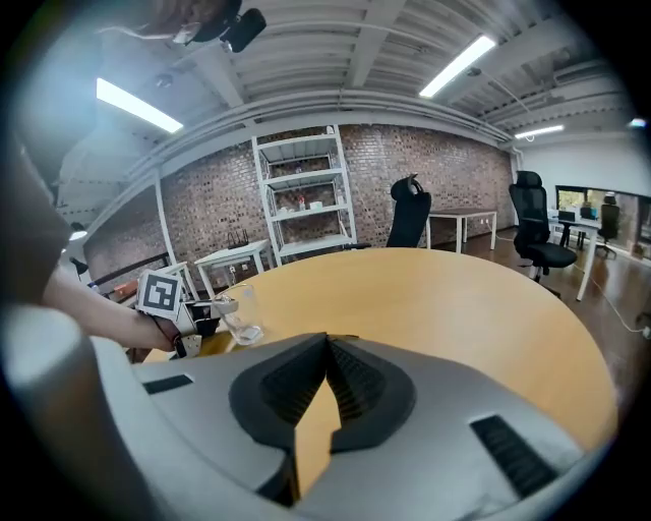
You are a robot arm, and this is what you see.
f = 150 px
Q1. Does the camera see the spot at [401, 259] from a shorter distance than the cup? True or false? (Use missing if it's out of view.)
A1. False

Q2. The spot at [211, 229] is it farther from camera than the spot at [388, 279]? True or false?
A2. True

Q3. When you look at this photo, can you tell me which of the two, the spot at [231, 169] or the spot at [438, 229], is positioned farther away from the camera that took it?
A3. spot at [438, 229]

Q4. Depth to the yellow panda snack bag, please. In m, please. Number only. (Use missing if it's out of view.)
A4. missing

